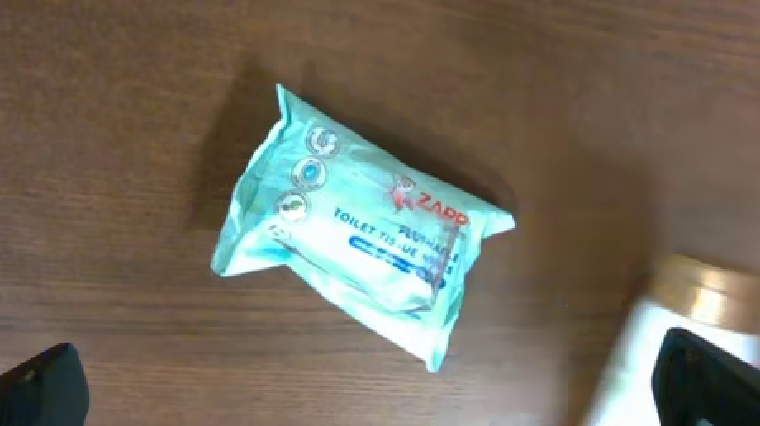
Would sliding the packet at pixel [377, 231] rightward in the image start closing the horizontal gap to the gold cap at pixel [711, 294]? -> yes
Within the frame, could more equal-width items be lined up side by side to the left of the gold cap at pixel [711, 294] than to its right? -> yes
